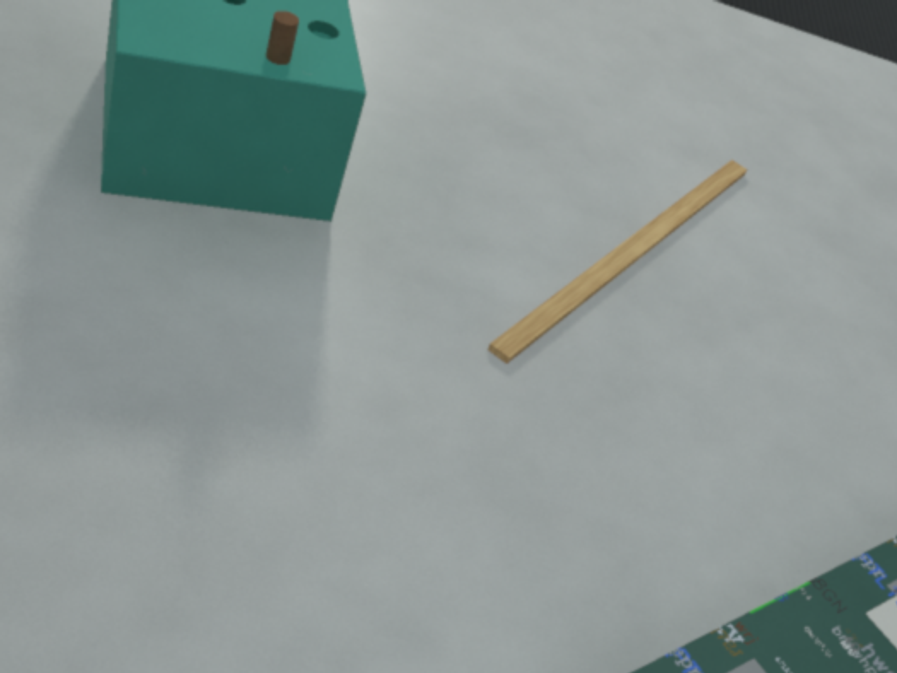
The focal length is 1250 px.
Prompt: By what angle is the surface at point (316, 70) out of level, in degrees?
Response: 0

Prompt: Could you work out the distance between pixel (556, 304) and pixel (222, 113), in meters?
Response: 0.13

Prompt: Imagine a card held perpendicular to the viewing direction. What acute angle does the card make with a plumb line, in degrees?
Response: 40

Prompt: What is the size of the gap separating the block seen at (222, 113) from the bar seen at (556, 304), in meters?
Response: 0.07

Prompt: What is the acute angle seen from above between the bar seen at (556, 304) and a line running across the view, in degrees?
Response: 53

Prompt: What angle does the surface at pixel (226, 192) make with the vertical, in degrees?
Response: 0

